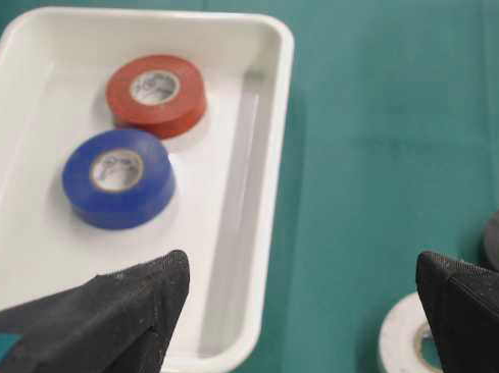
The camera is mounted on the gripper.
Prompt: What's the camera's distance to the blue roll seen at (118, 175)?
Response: 46.8 cm from the camera.

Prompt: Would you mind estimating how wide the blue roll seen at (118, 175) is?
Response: roughly 7.4 cm

